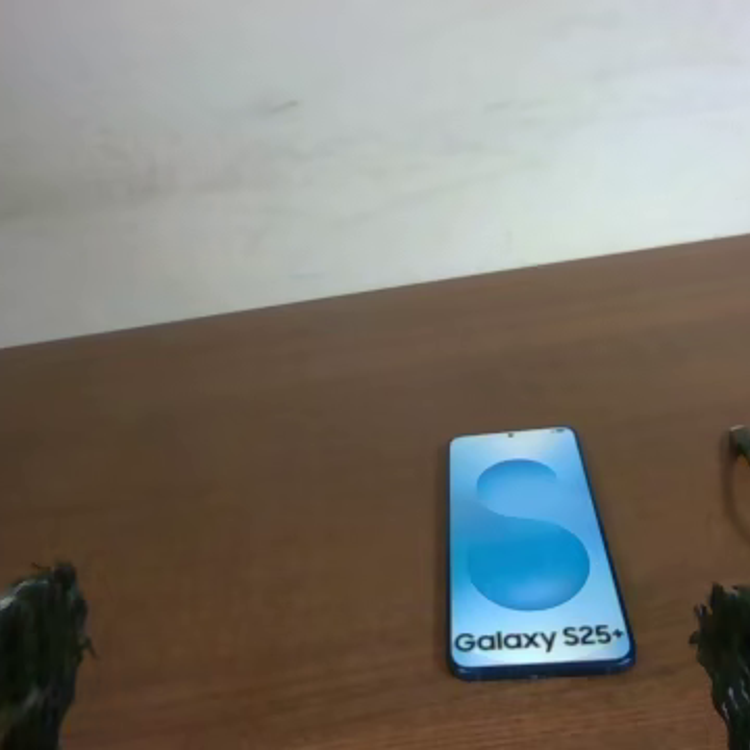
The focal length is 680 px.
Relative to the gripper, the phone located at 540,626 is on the right.
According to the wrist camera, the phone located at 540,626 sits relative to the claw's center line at 15 cm down.
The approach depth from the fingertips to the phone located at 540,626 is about 14 cm.
